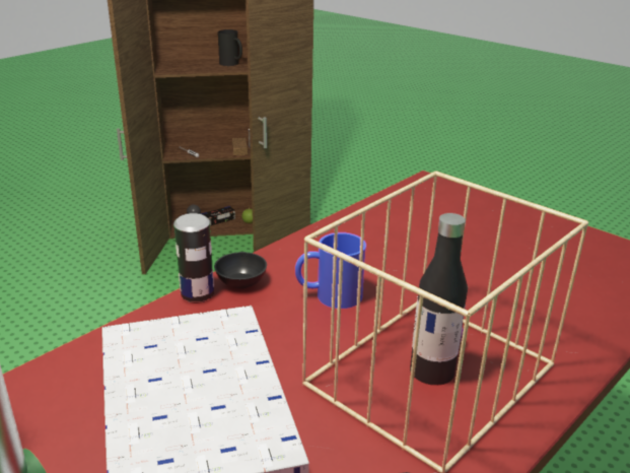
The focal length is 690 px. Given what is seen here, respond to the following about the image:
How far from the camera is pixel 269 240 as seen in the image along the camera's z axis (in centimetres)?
249.9

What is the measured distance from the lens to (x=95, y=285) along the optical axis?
2278 mm

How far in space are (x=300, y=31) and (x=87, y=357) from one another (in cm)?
156.5

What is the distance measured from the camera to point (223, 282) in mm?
1088

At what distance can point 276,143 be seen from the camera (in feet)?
7.699

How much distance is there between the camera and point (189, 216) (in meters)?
1.026

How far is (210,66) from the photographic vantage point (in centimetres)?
237.1

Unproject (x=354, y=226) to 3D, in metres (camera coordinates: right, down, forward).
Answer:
(0.074, -0.018, 1.293)

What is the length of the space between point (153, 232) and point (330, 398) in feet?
5.388

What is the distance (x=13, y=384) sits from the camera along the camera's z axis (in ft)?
2.910

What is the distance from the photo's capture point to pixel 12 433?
1.645 ft

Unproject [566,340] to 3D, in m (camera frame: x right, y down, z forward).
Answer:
(0.361, 0.150, 0.999)

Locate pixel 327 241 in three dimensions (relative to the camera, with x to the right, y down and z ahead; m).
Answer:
(0.019, 0.007, 1.066)

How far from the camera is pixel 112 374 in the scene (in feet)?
2.716
